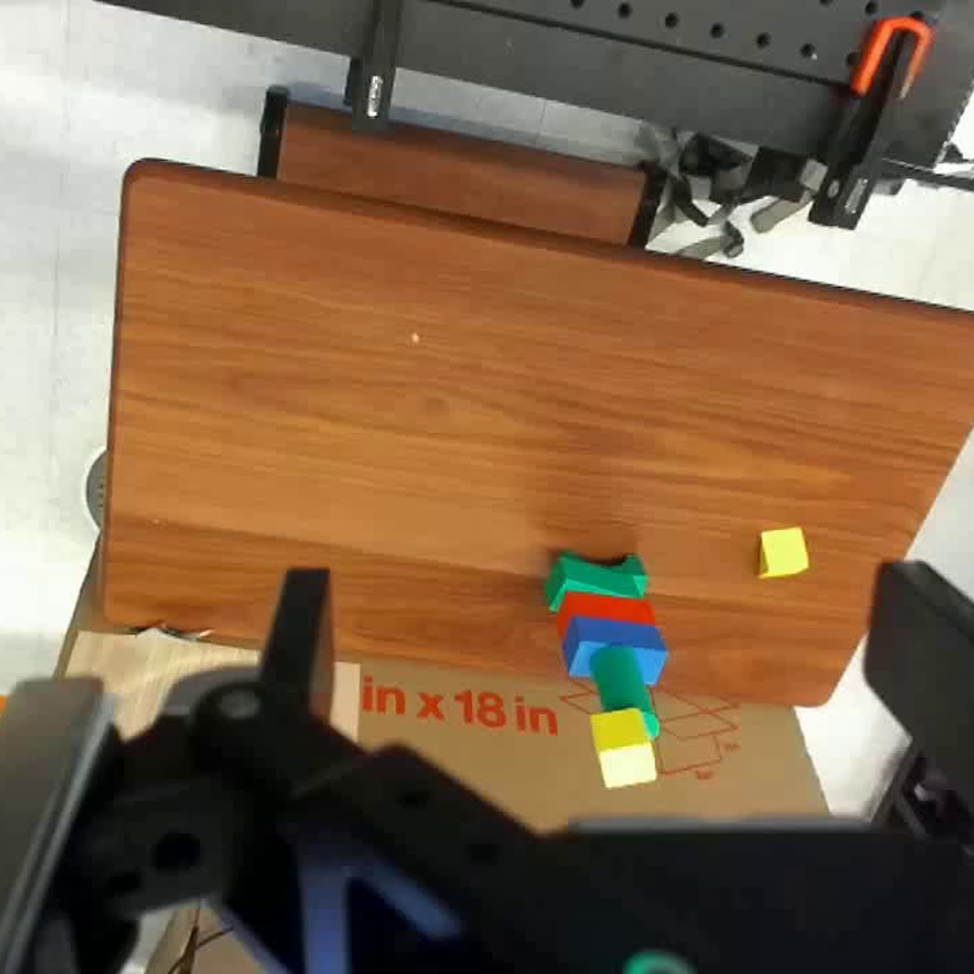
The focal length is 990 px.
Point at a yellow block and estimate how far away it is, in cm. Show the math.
Position in the image: (616, 728)
Endpoints: (614, 710), (633, 784)
Size in pixels = sqrt((633 - 614)**2 + (784 - 710)**2) = 76 px
True size ~ 4.2 cm
Depth = focal length * true size / size in pixels = 990 * 4.2 / 76 = 54.7 cm
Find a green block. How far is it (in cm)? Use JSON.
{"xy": [579, 576], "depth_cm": 70.2}
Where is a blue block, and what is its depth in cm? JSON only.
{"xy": [591, 633], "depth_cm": 64.6}
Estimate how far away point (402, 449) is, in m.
0.692
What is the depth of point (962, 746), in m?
0.134
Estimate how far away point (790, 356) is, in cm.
67.2
